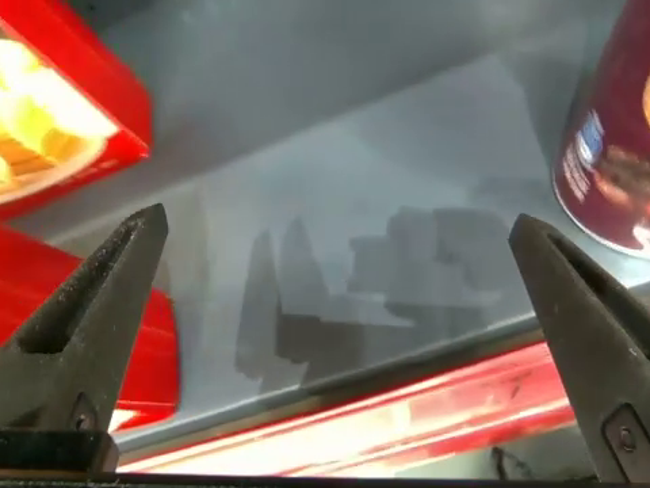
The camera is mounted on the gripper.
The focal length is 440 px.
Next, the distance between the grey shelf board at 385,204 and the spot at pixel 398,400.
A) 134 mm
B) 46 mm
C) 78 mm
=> C
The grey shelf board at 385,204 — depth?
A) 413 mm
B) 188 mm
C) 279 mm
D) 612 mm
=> B
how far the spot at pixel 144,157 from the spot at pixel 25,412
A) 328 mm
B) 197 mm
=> B
